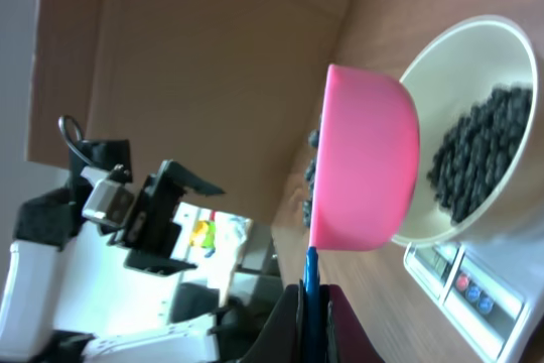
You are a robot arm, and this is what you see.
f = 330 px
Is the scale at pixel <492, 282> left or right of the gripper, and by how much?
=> right by 13.8cm
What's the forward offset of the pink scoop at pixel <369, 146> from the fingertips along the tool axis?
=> approximately 3.2cm
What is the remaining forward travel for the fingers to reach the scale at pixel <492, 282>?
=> approximately 12.7cm
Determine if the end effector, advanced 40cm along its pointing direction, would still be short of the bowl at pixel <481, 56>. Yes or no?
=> no
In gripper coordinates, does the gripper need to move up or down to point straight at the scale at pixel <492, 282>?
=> down
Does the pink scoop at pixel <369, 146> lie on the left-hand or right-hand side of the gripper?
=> right
